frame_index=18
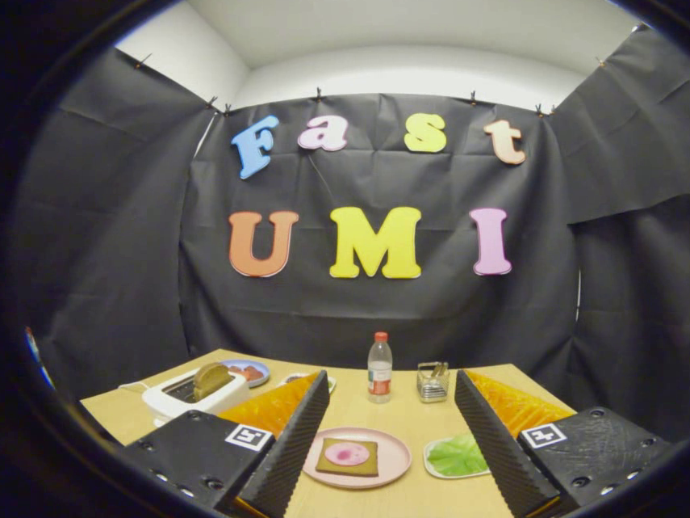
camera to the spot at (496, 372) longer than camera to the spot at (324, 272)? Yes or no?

No

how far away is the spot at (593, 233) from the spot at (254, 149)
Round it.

153 centimeters

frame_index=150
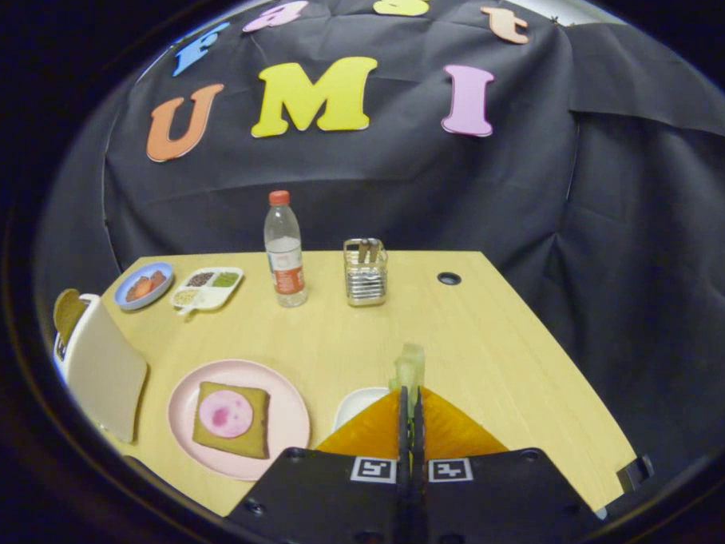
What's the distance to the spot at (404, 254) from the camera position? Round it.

70 centimeters

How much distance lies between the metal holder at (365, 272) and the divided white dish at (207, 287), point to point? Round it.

37 centimeters

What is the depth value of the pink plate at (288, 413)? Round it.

26 centimeters

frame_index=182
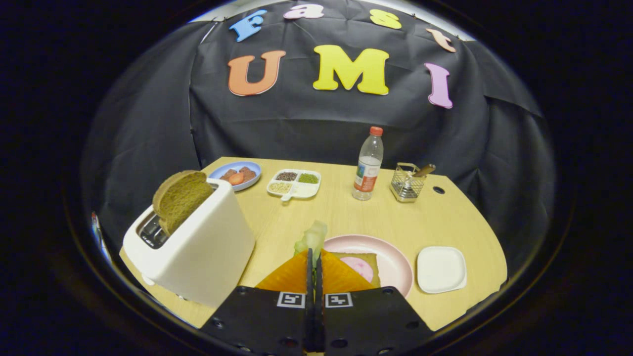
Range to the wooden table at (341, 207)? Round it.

42 centimeters

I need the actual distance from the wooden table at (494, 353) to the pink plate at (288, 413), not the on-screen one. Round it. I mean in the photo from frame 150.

33 centimeters

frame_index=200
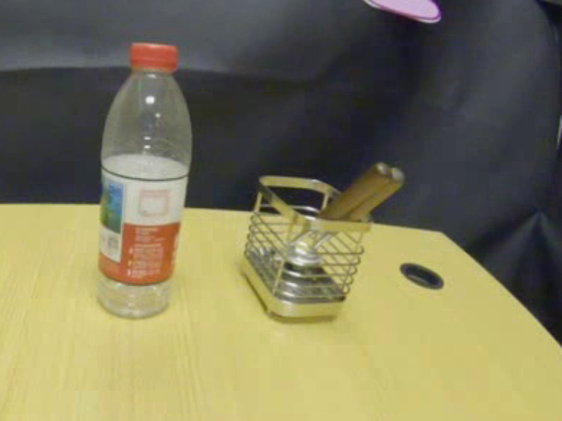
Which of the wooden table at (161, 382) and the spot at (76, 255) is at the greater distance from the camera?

The spot at (76, 255)

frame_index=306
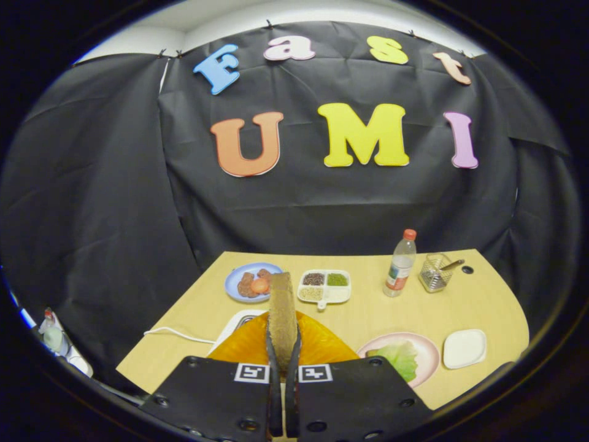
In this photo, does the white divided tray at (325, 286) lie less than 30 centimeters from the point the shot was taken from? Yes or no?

No

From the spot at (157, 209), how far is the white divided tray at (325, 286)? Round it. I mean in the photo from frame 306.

74 centimeters

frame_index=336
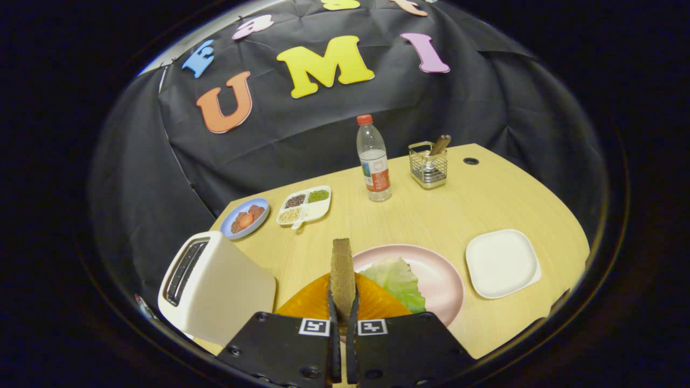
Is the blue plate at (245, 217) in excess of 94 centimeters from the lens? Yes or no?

No

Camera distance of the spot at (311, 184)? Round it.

62 centimeters

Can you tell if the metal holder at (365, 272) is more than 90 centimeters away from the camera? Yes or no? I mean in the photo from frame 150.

No

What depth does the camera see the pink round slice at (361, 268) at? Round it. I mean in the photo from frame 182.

22 centimeters

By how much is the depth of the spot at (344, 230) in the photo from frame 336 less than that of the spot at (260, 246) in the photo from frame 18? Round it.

66 centimeters

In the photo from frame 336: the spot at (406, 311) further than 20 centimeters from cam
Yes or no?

No

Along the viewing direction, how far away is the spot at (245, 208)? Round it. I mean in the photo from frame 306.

83 centimeters

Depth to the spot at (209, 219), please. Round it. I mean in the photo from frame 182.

15 centimeters

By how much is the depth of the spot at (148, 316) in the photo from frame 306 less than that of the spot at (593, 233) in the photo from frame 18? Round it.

9 centimeters

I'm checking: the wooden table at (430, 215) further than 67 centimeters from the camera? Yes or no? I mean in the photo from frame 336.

No

